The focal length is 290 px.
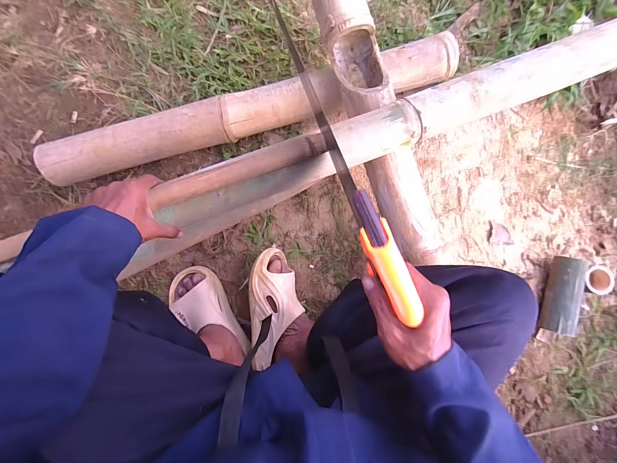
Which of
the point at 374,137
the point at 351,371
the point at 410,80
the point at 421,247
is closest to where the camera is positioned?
the point at 351,371

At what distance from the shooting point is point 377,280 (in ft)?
1.00

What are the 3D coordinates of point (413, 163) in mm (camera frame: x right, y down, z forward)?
(191, -124, 530)

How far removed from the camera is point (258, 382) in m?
0.35

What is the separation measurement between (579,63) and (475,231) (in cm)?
33.7

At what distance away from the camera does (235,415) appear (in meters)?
0.33

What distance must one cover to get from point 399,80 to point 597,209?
0.57 metres

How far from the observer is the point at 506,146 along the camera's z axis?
68.6cm

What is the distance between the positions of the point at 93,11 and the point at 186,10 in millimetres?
194

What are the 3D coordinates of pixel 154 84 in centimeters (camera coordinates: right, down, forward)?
(-33.9, -32.2, 64.0)

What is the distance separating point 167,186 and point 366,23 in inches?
16.81

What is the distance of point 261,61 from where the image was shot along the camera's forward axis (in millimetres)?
648

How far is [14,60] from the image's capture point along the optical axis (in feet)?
2.00

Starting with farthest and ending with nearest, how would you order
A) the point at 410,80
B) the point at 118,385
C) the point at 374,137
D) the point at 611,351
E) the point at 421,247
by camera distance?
the point at 611,351 > the point at 410,80 > the point at 421,247 > the point at 374,137 > the point at 118,385

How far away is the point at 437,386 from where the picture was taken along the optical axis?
0.28 m

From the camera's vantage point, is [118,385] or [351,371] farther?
[351,371]

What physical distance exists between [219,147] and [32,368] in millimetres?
513

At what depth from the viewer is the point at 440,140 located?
2.211ft

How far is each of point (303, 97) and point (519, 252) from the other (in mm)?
594

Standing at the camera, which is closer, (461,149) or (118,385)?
(118,385)

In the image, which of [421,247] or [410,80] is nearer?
[421,247]

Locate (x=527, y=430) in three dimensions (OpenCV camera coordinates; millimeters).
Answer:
(498, 451, 661)

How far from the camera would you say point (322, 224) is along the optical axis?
665 mm
